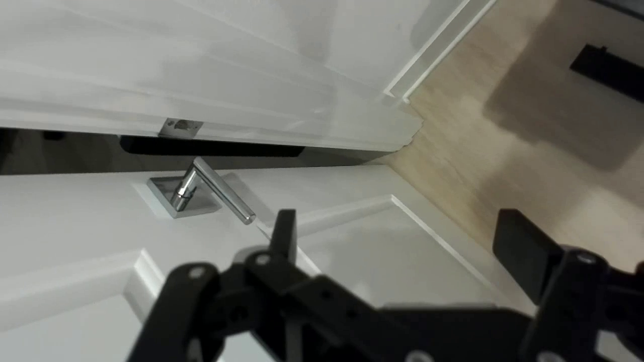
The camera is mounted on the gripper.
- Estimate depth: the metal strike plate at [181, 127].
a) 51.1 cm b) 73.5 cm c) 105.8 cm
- a
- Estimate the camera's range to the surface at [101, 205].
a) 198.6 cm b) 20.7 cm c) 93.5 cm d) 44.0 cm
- d
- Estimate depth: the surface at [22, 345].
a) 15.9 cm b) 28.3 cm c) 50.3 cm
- b
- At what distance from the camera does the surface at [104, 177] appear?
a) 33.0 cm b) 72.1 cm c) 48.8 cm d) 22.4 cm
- c
